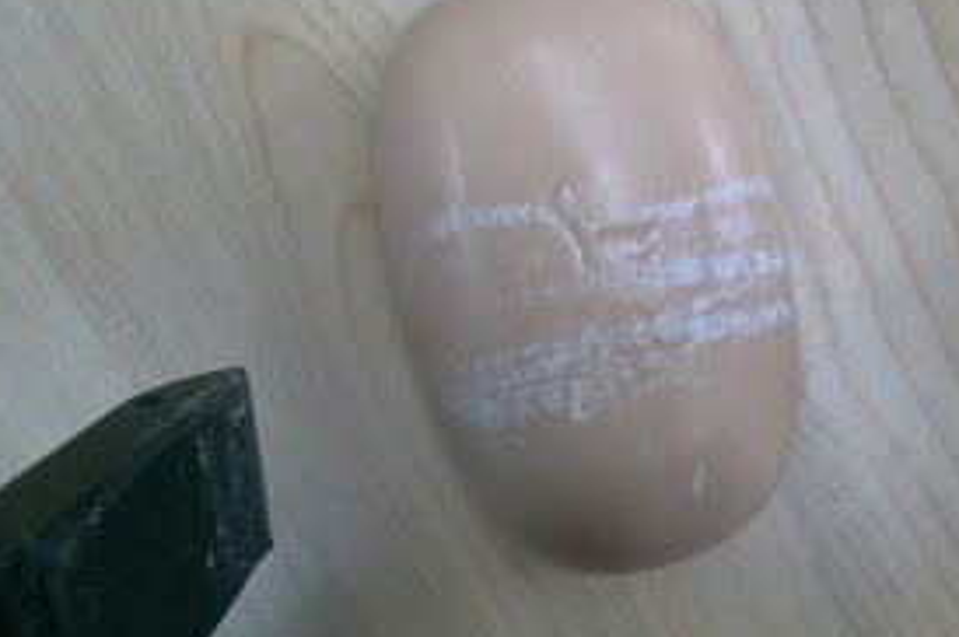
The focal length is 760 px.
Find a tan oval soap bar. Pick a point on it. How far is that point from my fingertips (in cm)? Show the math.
Where the fingertips would meet: pixel (653, 414), depth ≈ 11.2 cm
Tan oval soap bar: pixel (586, 215), depth ≈ 10.1 cm
Ahead = object depth − fingertip depth = 10.1 − 11.2 = -1.1 cm
Right of the fingertips ≈ -1.0 cm
Down from the fingertips ≈ -2.7 cm
Total distance = √(ahead² + right² + down²) = √((-1.1)² + (-1.0)² + (-2.7)²) = 3.1 cm
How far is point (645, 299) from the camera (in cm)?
10.4
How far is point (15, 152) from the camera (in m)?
0.12
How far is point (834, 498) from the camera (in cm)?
14.2
